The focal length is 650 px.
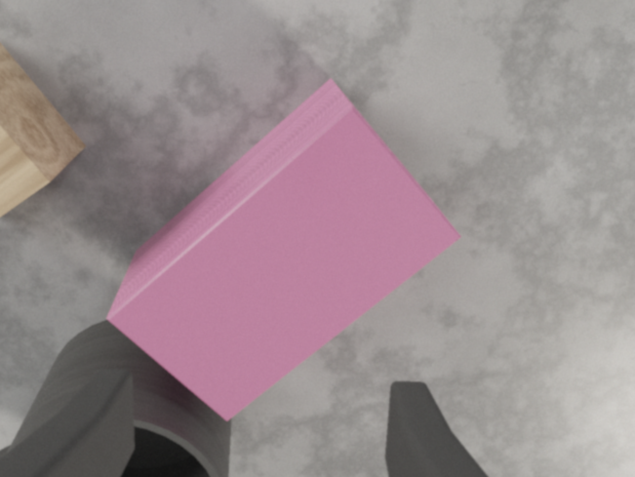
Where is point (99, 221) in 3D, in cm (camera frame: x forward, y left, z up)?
(29.2, 9.8, 0.7)

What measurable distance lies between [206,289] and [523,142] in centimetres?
16.0

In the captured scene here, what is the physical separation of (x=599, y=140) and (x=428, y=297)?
107 mm

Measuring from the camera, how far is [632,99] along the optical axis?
293 mm

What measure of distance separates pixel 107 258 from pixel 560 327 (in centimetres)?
22.8

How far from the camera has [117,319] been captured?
23.7 cm

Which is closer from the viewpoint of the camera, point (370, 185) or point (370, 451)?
point (370, 185)

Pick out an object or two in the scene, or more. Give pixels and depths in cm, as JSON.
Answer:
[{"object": "box", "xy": [279, 255], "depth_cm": 23.3}, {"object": "mug", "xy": [154, 410], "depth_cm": 25.0}, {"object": "block", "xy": [5, 136], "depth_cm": 22.2}]

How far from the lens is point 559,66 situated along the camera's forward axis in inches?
11.20

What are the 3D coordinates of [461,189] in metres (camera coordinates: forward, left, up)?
(0.302, -0.067, 0.023)

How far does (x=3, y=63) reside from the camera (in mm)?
251

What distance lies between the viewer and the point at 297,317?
243 mm

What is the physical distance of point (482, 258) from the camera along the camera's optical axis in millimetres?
316

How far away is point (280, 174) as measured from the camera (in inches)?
8.75

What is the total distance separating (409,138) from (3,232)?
0.19 m

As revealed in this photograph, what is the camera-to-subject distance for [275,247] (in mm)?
232
